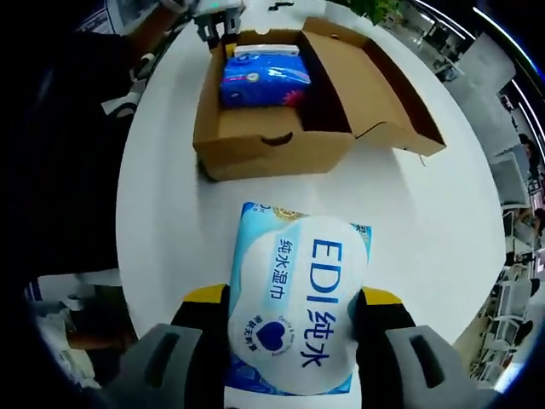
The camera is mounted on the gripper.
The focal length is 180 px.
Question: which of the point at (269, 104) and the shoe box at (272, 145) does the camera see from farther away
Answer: the point at (269, 104)

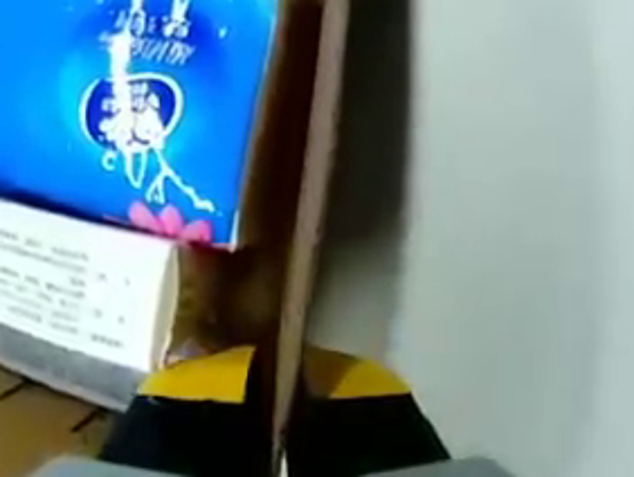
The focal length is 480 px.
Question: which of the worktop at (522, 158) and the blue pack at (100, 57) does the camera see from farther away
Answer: the worktop

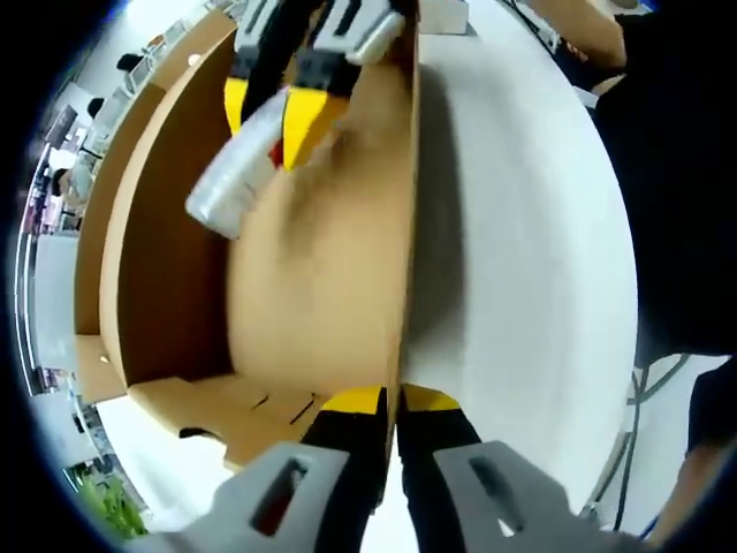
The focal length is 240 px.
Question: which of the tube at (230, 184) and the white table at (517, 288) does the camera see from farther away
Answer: the white table

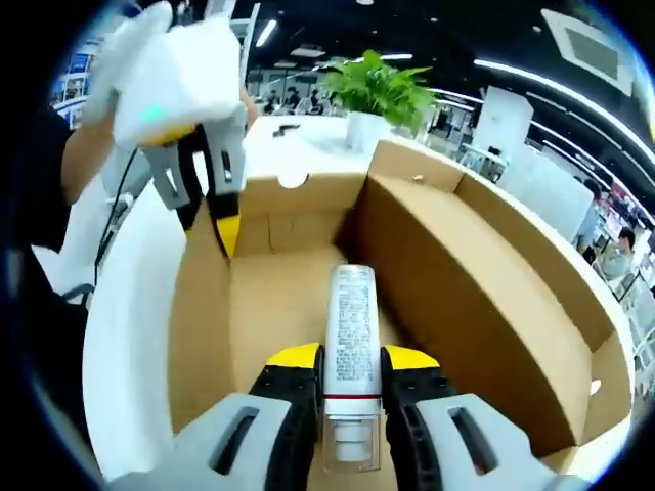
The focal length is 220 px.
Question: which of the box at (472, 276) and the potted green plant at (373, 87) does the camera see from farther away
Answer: the potted green plant

